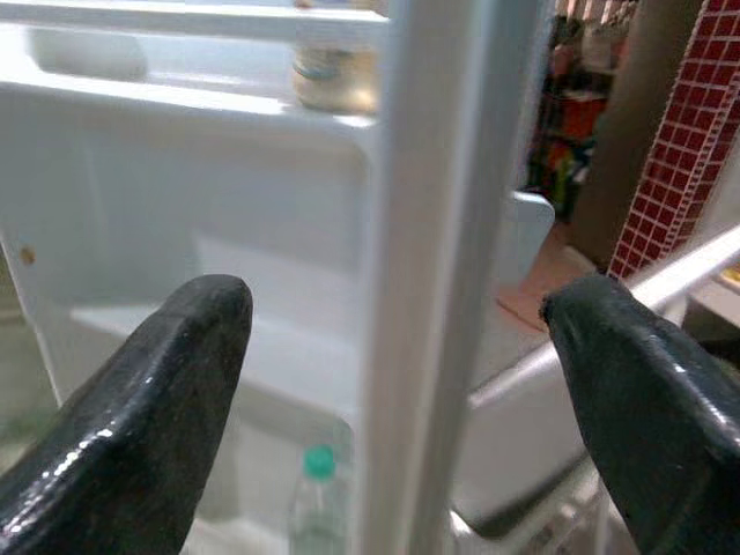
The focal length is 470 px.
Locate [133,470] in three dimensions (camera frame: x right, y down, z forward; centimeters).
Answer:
(-2.9, 2.4, 5.7)

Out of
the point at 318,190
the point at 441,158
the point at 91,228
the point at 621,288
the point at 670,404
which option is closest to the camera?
the point at 670,404

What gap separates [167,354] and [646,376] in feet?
0.229

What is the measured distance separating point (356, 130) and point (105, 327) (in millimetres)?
319

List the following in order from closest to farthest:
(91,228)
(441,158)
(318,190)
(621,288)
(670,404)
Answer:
1. (670,404)
2. (621,288)
3. (441,158)
4. (318,190)
5. (91,228)

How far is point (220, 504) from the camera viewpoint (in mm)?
520

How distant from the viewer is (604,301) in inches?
3.32

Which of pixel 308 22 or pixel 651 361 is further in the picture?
pixel 308 22

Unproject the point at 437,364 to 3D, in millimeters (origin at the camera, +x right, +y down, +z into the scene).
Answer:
(38, 51, 257)

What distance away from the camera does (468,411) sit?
311 millimetres

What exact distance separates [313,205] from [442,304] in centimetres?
12.2

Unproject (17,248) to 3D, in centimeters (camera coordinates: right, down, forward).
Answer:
(-29.5, -2.1, 38.8)

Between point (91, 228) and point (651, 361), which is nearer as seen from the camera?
point (651, 361)

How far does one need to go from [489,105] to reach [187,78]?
22.4 cm

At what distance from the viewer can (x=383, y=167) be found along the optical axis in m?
0.214

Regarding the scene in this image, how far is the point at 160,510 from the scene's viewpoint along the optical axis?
63 mm

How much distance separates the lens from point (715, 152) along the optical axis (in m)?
1.185

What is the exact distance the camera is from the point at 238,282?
0.307 feet

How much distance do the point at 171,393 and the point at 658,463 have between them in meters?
0.069

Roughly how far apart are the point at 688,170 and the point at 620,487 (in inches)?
57.02

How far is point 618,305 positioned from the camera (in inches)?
3.21

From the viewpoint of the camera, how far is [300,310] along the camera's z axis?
0.362 meters

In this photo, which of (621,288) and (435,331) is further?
(435,331)
